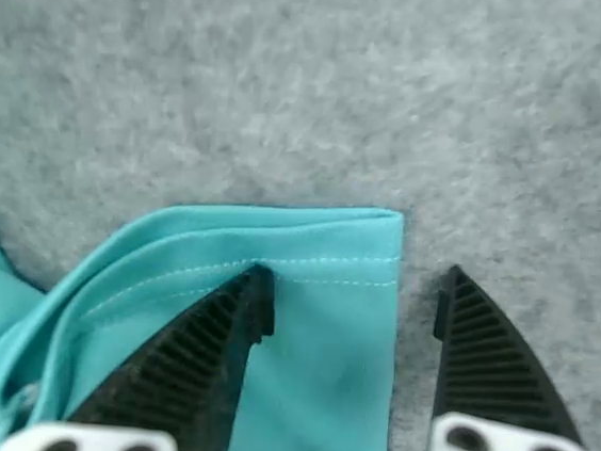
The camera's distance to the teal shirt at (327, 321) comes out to 0.121 m.
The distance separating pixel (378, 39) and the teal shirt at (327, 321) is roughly 0.067 m.
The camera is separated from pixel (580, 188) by 0.105 m.
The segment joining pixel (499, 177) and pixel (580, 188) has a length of 0.018 m.
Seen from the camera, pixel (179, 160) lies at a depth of 0.103 m.
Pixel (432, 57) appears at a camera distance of 0.093 m.
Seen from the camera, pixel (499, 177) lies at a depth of 0.104 m.
